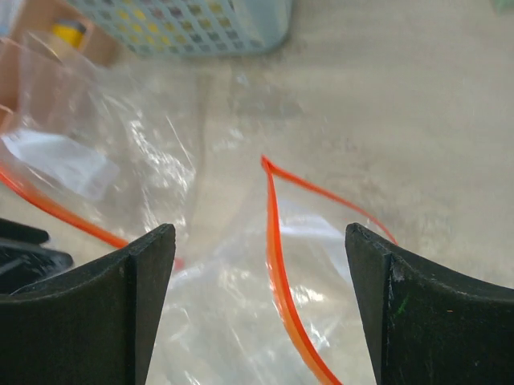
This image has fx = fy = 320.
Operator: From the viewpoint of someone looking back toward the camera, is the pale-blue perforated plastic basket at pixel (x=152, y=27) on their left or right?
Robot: right
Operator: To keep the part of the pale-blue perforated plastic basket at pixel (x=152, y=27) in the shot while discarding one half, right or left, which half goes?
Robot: right
